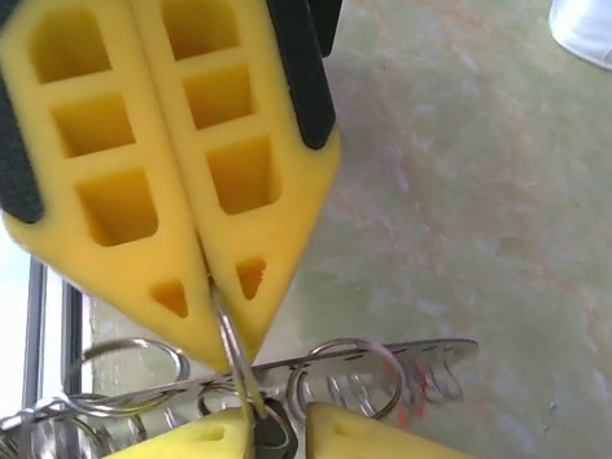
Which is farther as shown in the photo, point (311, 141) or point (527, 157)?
point (527, 157)

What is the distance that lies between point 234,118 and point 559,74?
0.36 metres

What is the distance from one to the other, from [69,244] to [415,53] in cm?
35.1

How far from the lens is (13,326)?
25.6cm

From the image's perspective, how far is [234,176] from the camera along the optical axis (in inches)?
3.17

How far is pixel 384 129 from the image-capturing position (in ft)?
1.11

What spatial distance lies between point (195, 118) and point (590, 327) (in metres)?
0.28

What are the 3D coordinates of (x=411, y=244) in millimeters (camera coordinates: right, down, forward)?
(61, 9, 298)

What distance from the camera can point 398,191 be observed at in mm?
315

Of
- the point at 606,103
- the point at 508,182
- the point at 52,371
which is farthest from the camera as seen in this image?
the point at 606,103

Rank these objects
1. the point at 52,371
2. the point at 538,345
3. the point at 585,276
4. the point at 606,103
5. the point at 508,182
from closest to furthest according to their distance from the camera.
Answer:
the point at 52,371, the point at 538,345, the point at 585,276, the point at 508,182, the point at 606,103

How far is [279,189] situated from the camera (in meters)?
0.08

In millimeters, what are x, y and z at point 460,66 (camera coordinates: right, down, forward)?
(111, -117, 372)

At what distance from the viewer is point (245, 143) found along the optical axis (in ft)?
0.25

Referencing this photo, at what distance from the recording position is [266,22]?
7.6 cm

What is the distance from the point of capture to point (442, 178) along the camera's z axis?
1.058ft

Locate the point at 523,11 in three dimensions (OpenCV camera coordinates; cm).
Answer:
(17.0, -17.2, 40.7)

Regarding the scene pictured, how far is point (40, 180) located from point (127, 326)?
0.678ft

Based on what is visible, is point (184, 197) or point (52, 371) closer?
point (184, 197)

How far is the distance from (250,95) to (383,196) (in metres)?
0.24

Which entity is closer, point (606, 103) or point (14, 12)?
point (14, 12)

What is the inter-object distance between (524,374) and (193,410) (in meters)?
0.17

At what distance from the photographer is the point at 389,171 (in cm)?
32.1
